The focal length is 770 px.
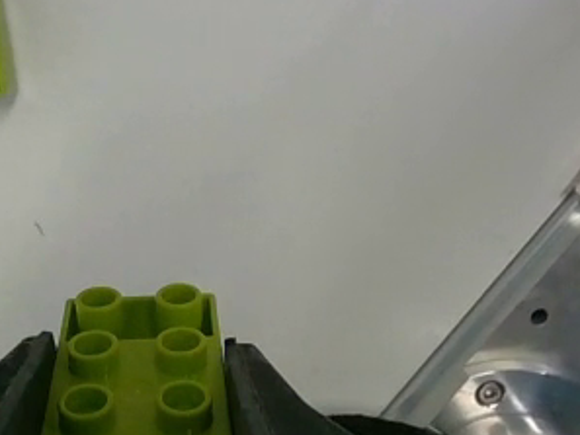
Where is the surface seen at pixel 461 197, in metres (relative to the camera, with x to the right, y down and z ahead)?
(0.058, -0.006, 0.274)

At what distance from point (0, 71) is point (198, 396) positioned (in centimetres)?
13.7

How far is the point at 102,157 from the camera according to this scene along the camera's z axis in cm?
25.3

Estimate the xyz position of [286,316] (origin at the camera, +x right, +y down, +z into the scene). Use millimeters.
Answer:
(-2, 36, 278)

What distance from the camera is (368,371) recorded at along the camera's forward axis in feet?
0.947

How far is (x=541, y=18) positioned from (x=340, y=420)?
0.151 meters

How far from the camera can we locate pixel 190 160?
25.7cm

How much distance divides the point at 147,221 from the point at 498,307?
12.8 cm

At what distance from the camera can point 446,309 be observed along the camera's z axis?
0.285 m

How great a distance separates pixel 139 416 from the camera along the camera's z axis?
0.129m

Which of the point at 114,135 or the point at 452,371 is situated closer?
the point at 114,135

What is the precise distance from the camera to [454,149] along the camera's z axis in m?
0.268

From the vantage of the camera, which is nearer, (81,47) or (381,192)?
(81,47)

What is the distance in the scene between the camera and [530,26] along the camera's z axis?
10.22 inches

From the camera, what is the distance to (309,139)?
261 mm

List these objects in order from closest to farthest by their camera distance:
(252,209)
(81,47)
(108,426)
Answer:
(108,426) → (81,47) → (252,209)

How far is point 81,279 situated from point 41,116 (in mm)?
59

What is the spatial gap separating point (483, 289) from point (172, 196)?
11.6 cm

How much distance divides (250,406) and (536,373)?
189mm

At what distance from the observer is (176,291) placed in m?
0.160

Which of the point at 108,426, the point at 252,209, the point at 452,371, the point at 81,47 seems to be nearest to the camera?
the point at 108,426

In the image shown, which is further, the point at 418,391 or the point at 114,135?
the point at 418,391

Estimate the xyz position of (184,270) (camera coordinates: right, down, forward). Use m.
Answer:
(-0.038, 0.019, 0.268)
